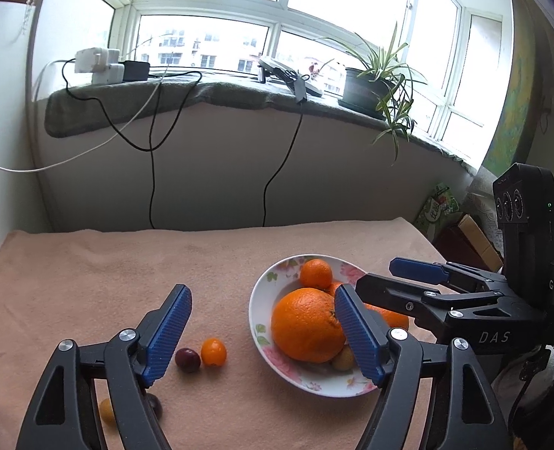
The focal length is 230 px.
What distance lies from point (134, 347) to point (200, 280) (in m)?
0.199

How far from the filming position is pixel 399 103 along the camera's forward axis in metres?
0.411

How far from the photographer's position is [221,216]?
47.9cm

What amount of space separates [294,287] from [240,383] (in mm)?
126

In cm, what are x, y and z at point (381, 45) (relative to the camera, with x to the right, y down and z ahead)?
(70.1, -115.8, 107.7)

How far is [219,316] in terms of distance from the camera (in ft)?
0.739

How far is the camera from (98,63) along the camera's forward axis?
23.4 centimetres

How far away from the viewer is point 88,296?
18.8cm

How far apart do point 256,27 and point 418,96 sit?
1.332m

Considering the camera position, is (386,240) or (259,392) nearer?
(259,392)

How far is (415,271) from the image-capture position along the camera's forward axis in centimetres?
19.0

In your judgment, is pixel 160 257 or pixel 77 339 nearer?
pixel 77 339

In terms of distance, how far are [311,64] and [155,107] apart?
3.273 ft

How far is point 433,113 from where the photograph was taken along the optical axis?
1.541 metres

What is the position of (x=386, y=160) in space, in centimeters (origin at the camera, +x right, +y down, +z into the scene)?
(30.0, -17.4, 57.3)

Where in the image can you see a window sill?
[230, 90]

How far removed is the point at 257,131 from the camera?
402 millimetres

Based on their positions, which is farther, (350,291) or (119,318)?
(119,318)
